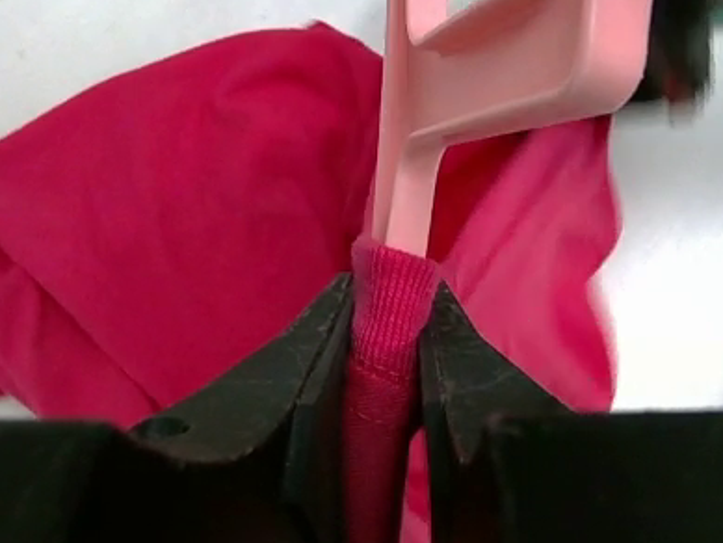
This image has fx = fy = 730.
Who's farther from the camera here, the point at x=580, y=311 or the point at x=307, y=463?
The point at x=580, y=311
I'm checking: the point at x=354, y=127 further than 0.2 meters from the camera?
Yep
Which object, the point at x=655, y=51 or the point at x=192, y=34, has more distance to the camera?
The point at x=192, y=34
Could you estimate how far the point at x=489, y=257 is from the camera? Use meters.
0.354 meters
Range to the point at x=34, y=39? Use meters.
0.383 meters
